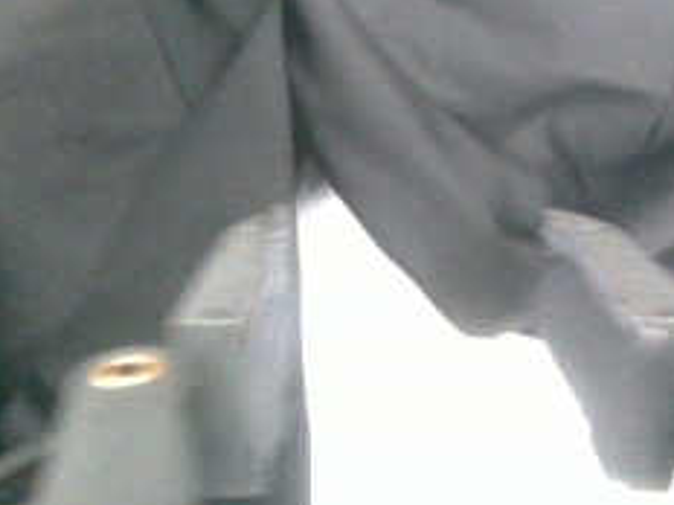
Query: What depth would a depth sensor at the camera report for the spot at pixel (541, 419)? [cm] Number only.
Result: 13.7
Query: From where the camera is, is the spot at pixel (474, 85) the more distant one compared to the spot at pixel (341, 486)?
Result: Yep
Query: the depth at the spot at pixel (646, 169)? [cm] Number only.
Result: 20.5
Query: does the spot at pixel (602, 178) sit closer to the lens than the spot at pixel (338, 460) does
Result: Nope
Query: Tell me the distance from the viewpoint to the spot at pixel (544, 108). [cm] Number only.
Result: 20.4
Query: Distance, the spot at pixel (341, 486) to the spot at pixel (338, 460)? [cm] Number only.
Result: 0.6
